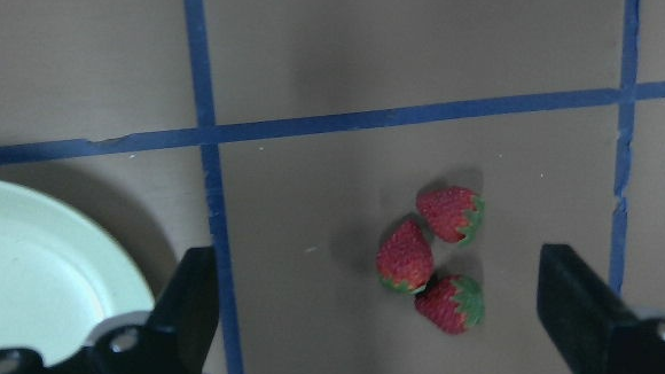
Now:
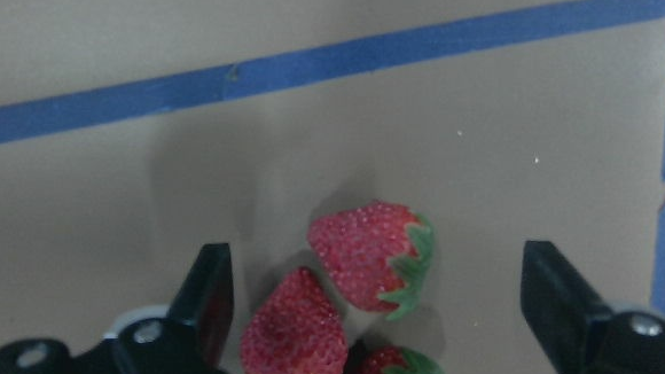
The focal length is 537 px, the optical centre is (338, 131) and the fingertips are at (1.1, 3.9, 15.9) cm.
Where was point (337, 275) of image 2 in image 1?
[433, 220]
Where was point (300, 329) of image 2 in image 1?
[411, 247]
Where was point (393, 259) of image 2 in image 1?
[464, 211]
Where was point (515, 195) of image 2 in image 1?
[529, 194]
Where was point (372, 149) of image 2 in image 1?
[454, 158]
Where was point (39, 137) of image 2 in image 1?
[296, 136]
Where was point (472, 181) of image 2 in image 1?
[506, 183]
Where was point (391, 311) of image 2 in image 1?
[460, 239]
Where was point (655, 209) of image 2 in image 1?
[610, 212]
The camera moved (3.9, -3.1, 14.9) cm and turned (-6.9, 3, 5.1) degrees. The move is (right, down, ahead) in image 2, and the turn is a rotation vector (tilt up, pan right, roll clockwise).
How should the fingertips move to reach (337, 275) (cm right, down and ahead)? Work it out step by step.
Same point in image 1: (433, 220)
Lens distortion: small
Corrected for the turn = (433, 220) rotated by (6.9, -3, -5.1) degrees = (408, 147)
Parallax in y = 147 - 275 = -128 px
Pixels from centre = 147 - 131 = 16 px
Depth = (focal length * move down - pixels from centre * move ahead) / parallax = (537 * (-3.1) - 16 * 14.9) / (-128) = (-1664.7 - 238.4) / (-128) = -1903.1 / (-128) = 14.9 cm
Right of the camera = (x - centre x) * depth / focal length = (337 - 338) * 14.9 / 537 = 0.0 cm
Down from the camera = (y - centre y) * depth / focal length = (275 - 131) * 14.9 / 537 = 4.0 cm
Offset = (right, down, depth) - fingertips = (0.0, 4.0, 14.9) - (1.1, 3.9, 15.9) = (-1.1, 0.1, -1.0) cm
If I closed now, would that point be between the fingertips? yes
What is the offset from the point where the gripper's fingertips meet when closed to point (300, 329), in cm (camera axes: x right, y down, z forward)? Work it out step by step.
Same point in image 1: (411, 247)
Lens distortion: small
Corrected for the turn = (411, 247) rotated by (6.9, -3, -5.1) degrees = (388, 175)
Parallax in y = 175 - 329 = -154 px
Pixels from centre = 175 - 131 = 44 px
Depth = (focal length * move down - pixels from centre * move ahead) / parallax = (537 * (-3.1) - 44 * 14.9) / (-154) = (-1664.7 - 655.6) / (-154) = -2320.3 / (-154) = 15.1 cm
Right of the camera = (x - centre x) * depth / focal length = (300 - 338) * 15.1 / 537 = -1.1 cm
Down from the camera = (y - centre y) * depth / focal length = (329 - 131) * 15.1 / 537 = 5.6 cm
Offset = (right, down, depth) - fingertips = (-1.1, 5.6, 15.1) - (1.1, 3.9, 15.9) = (-2.2, 1.7, -0.8) cm
If I closed now, would that point be between the fingertips? maybe
